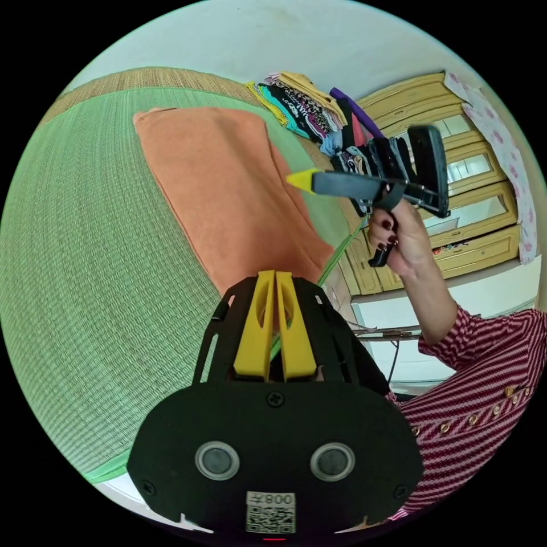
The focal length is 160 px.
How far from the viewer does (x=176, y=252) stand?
0.567 ft

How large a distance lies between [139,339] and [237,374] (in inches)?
5.35

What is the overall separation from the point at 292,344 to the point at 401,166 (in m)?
0.972

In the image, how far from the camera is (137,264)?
140 mm

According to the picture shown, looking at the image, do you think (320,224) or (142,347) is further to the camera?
(320,224)

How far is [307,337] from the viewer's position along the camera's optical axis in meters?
0.076

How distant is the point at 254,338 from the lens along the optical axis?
76mm

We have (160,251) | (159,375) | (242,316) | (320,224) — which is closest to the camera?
(242,316)

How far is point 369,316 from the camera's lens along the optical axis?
1.583 meters

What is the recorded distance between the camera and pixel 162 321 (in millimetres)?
139

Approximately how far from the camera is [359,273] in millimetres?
1500

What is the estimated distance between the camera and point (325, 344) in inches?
2.82

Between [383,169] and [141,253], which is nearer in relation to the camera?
[141,253]

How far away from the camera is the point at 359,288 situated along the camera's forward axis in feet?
5.183

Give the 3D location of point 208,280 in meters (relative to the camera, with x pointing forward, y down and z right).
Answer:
(0.183, 0.001, -0.082)

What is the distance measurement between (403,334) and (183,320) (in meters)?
1.143

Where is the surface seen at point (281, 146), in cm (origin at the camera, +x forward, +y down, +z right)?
(43.7, -45.5, 1.8)

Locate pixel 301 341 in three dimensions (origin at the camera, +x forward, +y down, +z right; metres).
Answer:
(0.075, 0.030, 0.012)

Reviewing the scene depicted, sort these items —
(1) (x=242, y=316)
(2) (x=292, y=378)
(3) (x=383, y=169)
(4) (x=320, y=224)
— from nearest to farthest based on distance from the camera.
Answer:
(2) (x=292, y=378) → (1) (x=242, y=316) → (4) (x=320, y=224) → (3) (x=383, y=169)

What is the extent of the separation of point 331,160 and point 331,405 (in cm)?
107.7

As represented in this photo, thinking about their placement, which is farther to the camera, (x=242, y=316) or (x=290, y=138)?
(x=290, y=138)

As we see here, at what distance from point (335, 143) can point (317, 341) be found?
1020mm

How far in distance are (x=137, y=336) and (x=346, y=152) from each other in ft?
3.482
